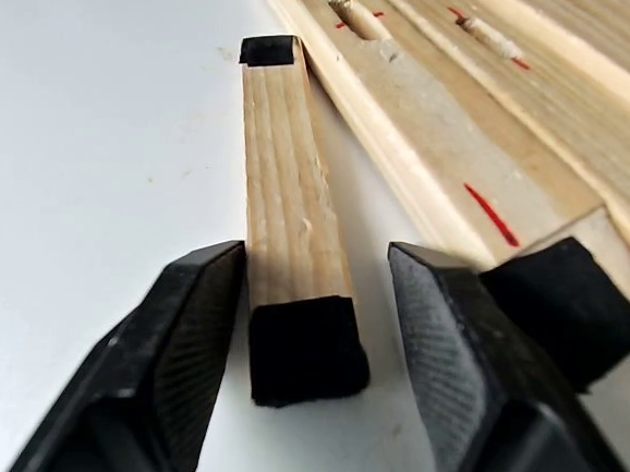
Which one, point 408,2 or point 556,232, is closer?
point 556,232

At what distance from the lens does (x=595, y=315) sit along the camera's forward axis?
0.225ft

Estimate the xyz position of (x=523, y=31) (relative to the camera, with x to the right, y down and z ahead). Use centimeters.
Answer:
(8.2, -8.0, 13.0)

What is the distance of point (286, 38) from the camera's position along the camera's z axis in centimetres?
14.2

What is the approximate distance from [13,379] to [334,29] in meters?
0.148

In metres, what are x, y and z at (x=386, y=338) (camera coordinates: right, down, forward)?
(0.020, 0.028, 0.089)

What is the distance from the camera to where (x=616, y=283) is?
7.1 cm

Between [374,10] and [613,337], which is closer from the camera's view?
[613,337]

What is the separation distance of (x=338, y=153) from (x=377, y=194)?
0.024 meters

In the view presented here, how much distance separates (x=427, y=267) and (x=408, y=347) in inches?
0.91

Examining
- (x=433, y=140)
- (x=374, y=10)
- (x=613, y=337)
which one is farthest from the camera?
(x=374, y=10)

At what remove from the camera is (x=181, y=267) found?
0.235 feet

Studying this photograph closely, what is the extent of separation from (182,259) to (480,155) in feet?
0.270

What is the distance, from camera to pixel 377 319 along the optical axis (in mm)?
93

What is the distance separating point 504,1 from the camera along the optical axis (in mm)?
136

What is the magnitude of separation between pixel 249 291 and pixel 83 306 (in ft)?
0.153

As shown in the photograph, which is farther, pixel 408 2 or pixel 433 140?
pixel 408 2

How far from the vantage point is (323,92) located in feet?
0.471

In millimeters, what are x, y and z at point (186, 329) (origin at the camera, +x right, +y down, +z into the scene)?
(-24, 17, 61)

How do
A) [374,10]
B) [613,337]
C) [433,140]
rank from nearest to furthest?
[613,337], [433,140], [374,10]

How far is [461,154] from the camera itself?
91 mm

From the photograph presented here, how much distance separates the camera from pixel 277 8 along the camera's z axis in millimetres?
169

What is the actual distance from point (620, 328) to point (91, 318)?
0.412 ft
